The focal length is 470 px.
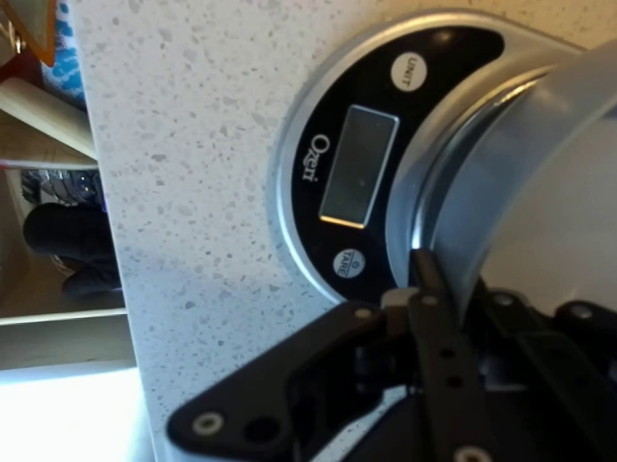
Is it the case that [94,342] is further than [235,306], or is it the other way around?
[94,342]

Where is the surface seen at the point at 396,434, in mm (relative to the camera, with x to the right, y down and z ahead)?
(16, 37, 84)

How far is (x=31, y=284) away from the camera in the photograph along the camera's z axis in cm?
94.4

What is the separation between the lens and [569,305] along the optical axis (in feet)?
0.388

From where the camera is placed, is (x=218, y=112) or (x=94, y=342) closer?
(x=218, y=112)

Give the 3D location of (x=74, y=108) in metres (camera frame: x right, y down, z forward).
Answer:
(-0.377, -0.200, 0.804)

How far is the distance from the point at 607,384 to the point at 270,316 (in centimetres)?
18.8

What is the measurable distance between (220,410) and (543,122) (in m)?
0.107

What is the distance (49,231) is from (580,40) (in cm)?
89.7

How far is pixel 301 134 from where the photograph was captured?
0.202m

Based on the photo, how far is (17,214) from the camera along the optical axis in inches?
38.30

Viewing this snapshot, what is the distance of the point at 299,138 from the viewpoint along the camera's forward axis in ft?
0.663

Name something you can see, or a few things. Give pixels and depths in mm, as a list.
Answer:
- open drawer (6, 283): 934 mm

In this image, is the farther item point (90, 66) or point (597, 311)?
point (90, 66)

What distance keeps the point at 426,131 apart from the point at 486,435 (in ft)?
0.507

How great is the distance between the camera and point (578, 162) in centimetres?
17.2

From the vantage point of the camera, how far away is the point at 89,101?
0.205m

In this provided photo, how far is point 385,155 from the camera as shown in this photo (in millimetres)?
209
